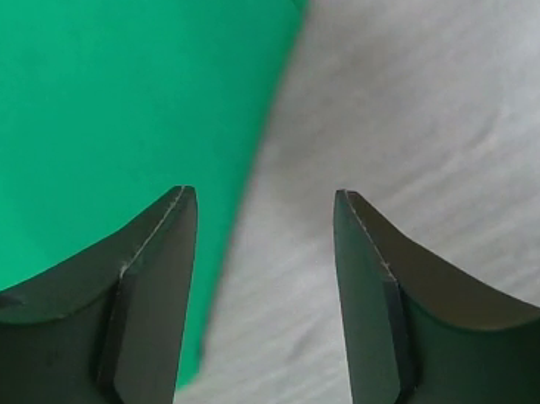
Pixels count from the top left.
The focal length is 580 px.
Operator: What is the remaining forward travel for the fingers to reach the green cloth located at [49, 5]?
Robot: 10.9 centimeters
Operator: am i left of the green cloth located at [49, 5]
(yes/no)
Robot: No
